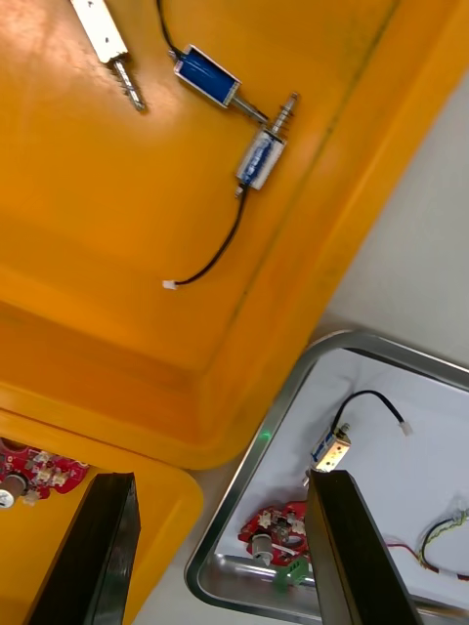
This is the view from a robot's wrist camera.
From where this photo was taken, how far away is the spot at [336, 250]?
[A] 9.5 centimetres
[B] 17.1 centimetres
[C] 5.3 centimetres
B

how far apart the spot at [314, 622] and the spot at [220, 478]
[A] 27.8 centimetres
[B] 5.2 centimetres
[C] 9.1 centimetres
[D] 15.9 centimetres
D

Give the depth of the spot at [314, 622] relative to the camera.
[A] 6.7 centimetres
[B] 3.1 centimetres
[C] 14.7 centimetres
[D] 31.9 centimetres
D

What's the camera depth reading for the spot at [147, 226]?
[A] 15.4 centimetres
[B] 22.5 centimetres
B

